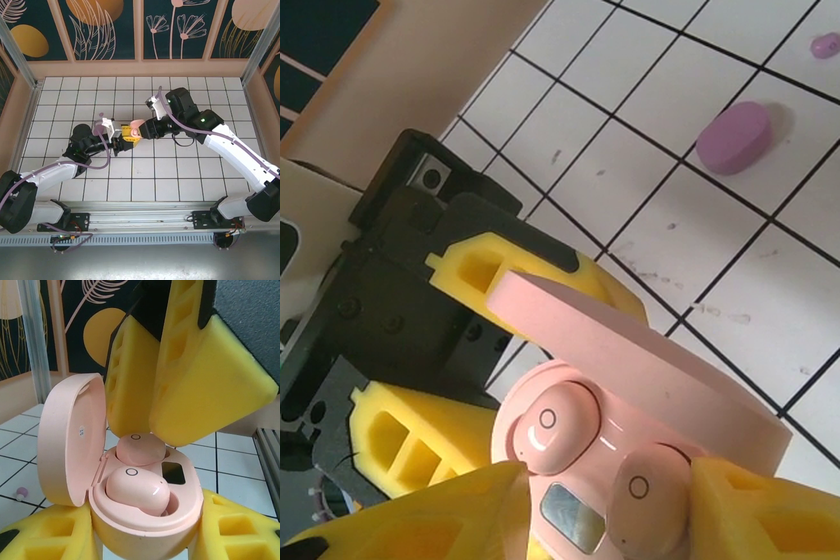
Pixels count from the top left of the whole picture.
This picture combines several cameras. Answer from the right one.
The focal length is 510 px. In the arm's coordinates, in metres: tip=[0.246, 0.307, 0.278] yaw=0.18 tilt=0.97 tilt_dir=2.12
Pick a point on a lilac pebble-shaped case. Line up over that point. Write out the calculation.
Lilac pebble-shaped case: at (735, 135)
Where the gripper would land: (610, 485)
Gap right in the image ≈ -0.008 m (measured in the arm's xy plane; from this camera angle, the point appears right of the landing spot)
Gap up in the image ≈ 0.263 m
Image right, in the arm's axes = (cos(yaw), sin(yaw)) = (cos(0.18), sin(0.18)) = (0.984, 0.179)
Image up, in the arm's axes = (-sin(yaw), cos(yaw)) = (-0.179, 0.984)
Move = gap right * image right + gap up * image up = -0.008 * (0.984, 0.179) + 0.263 * (-0.179, 0.984) = (-0.055, 0.257) m
Target = tip + move = (0.246, 0.307) + (-0.055, 0.257) = (0.191, 0.564) m
Length of the move = sqrt((-0.055)^2 + 0.257^2) = 0.263 m
Lined up before moving (within 0.02 m)? 0.263 >= 0.02, so no
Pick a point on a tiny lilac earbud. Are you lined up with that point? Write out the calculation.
Tiny lilac earbud: at (828, 44)
Where the gripper would land: (610, 485)
Gap right in the image ≈ 0.070 m
Gap up in the image ≈ 0.328 m
Image right, in the arm's axes = (cos(yaw), sin(yaw)) = (cos(0.18), sin(0.18)) = (0.984, 0.179)
Image up, in the arm's axes = (-sin(yaw), cos(yaw)) = (-0.179, 0.984)
Move = gap right * image right + gap up * image up = 0.070 * (0.984, 0.179) + 0.328 * (-0.179, 0.984) = (0.010, 0.335) m
Target = tip + move = (0.246, 0.307) + (0.010, 0.335) = (0.256, 0.642) m
Length of the move = sqrt(0.010^2 + 0.335^2) = 0.335 m
Lined up (within 0.02 m)? 0.335 >= 0.02, so no
